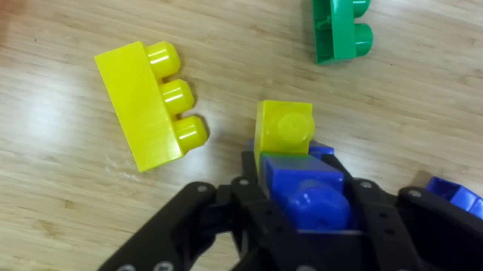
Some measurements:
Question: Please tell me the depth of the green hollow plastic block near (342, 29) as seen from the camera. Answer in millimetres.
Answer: It's 211 mm away.

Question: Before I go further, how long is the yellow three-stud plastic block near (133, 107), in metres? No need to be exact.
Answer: I make the yellow three-stud plastic block near (133, 107) about 0.09 m.

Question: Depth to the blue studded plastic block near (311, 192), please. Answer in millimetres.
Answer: About 119 mm.

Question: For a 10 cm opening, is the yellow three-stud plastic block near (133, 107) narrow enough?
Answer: yep

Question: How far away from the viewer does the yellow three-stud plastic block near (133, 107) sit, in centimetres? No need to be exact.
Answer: Depth: 21 cm.

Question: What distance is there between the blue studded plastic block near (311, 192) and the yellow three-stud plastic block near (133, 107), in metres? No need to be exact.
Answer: It's about 0.16 m.

